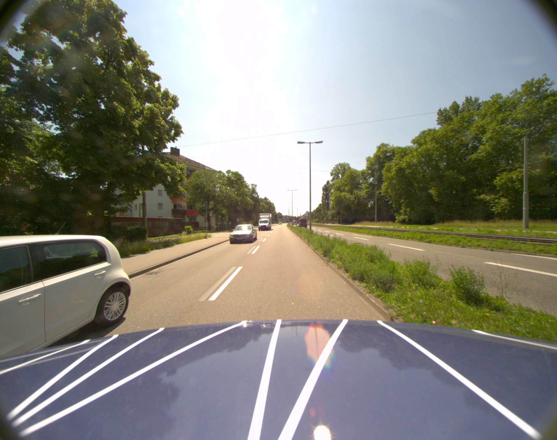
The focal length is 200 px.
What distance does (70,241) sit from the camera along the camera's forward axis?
10033 mm

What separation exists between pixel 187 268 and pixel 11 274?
18.3 ft

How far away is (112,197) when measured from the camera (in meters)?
15.4

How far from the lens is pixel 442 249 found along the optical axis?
1115 centimetres

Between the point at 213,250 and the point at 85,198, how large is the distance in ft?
24.8

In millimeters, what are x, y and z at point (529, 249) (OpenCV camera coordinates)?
(11424, 1253, 8939)

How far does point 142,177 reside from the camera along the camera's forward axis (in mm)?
14349

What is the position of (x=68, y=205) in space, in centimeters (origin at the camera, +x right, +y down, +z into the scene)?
(-1056, -86, 981)

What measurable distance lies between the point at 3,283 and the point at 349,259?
6.70 m

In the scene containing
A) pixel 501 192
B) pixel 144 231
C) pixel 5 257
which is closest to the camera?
pixel 5 257

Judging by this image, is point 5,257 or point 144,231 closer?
point 5,257

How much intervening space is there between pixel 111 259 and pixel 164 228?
24.4 meters

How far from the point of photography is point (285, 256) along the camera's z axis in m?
9.29

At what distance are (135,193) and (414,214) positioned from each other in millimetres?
50806

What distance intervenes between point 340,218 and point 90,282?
265 feet

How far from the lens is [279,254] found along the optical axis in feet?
32.9

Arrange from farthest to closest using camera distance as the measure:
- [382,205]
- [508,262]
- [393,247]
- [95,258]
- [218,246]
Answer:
1. [382,205]
2. [218,246]
3. [393,247]
4. [508,262]
5. [95,258]

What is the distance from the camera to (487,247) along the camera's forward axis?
10.4m

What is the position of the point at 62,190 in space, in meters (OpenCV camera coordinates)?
(-10.56, -1.54, 9.52)

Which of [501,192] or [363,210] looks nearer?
[501,192]

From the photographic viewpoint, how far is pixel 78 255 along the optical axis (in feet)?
9.19

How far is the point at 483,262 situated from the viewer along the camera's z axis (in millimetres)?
7641

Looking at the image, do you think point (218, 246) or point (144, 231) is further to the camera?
point (144, 231)
